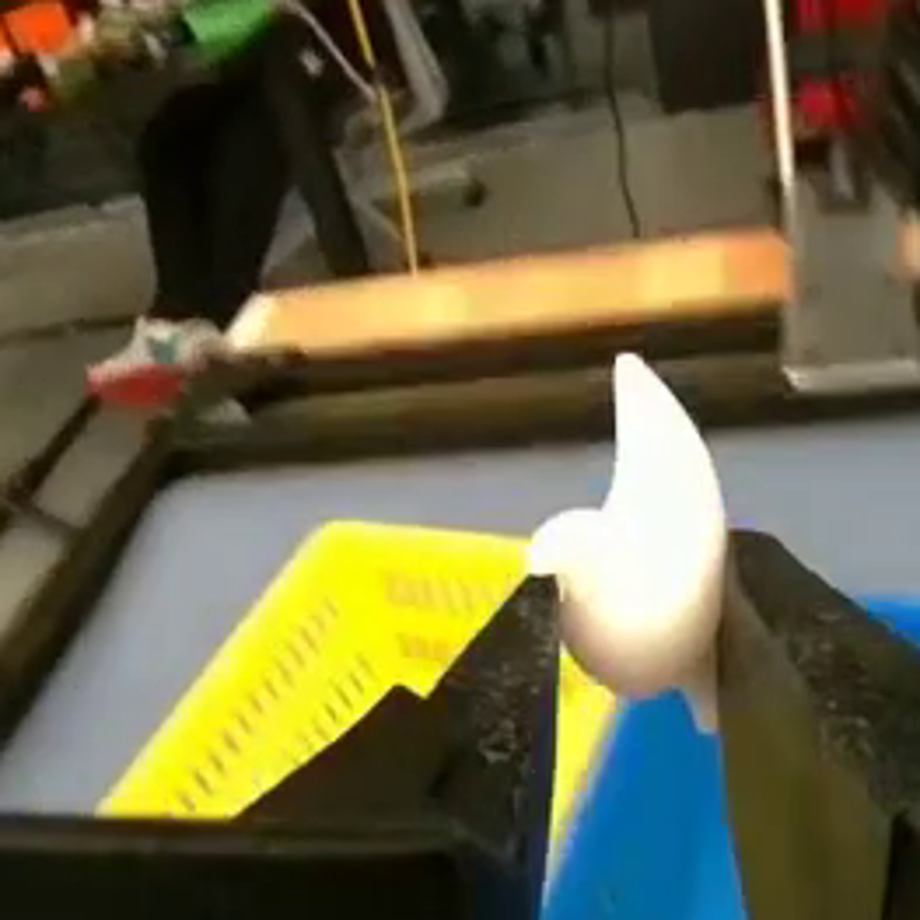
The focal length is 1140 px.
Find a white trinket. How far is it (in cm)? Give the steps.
Pixel: (641, 512)
Endpoints: (557, 516), (724, 536)
Apparent size = √((724 − 557)² + (536 − 516)²) = 168 px
Physical size ≈ 1.7 cm
Depth = focal length × physical size ÷ apparent size = 1140 × 1.7 ÷ 168 = 11.5 cm
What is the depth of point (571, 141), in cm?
319.3
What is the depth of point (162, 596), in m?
0.457
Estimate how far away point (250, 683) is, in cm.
33.3
